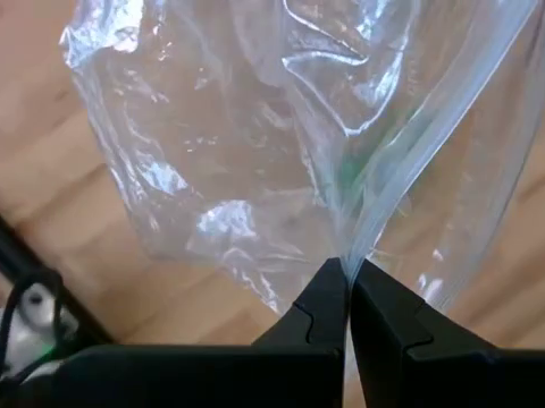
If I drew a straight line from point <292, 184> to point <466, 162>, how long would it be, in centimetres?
18.2 cm
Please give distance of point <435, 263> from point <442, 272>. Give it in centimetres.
1.2 cm
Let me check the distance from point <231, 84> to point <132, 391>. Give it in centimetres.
31.3 cm
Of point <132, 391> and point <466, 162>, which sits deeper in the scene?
Point <466, 162>
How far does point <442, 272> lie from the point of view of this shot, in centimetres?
37.1 cm
